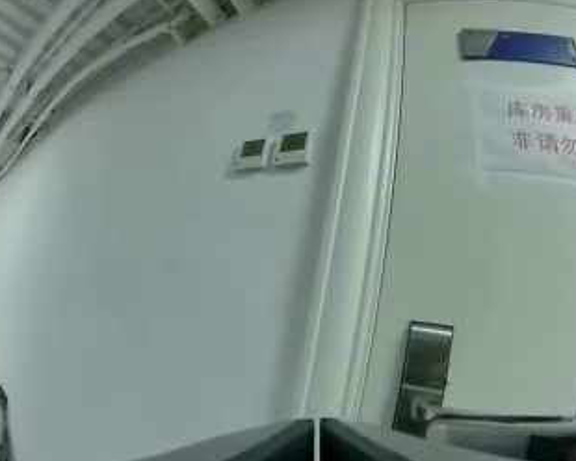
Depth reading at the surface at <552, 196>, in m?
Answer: 0.37 metres.
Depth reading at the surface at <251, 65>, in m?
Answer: 0.87 metres.
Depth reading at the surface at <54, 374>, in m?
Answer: 0.88 metres.
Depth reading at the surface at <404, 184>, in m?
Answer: 0.50 metres.
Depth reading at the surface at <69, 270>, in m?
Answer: 1.02 metres.
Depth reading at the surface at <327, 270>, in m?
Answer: 0.48 metres.
